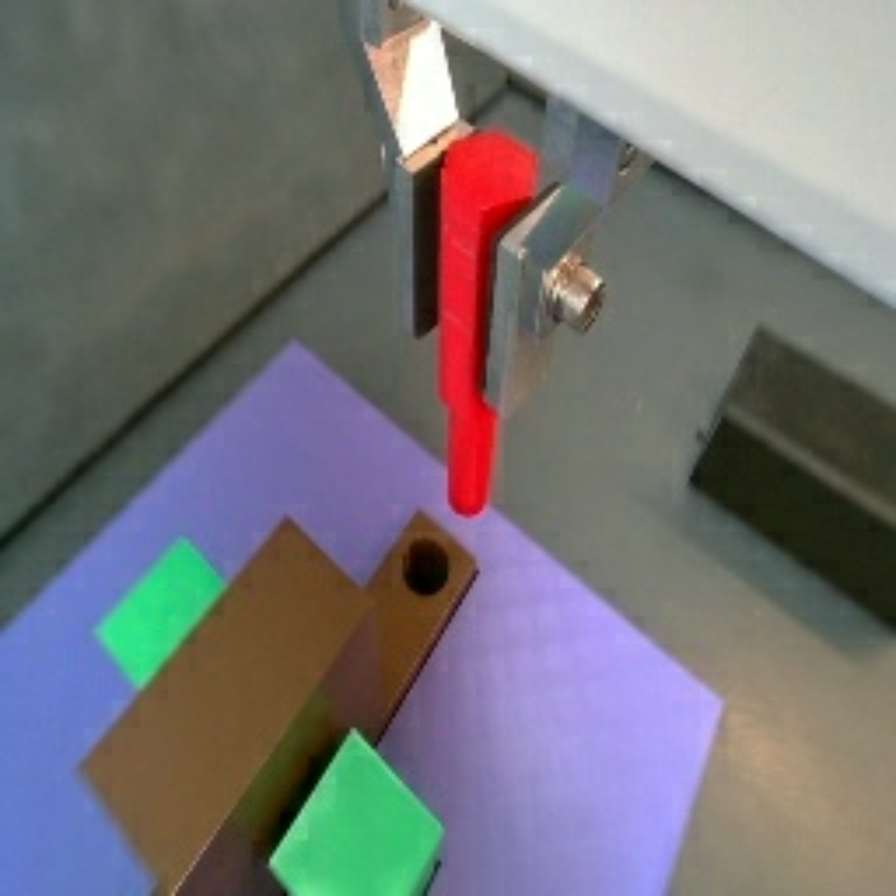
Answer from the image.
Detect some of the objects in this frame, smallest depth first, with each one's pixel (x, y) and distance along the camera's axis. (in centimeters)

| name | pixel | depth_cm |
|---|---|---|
| brown block | [215, 757] | 11.4 |
| green cube | [362, 827] | 13.2 |
| green cube | [148, 624] | 15.3 |
| purple board | [558, 750] | 19.6 |
| black block | [796, 449] | 27.6 |

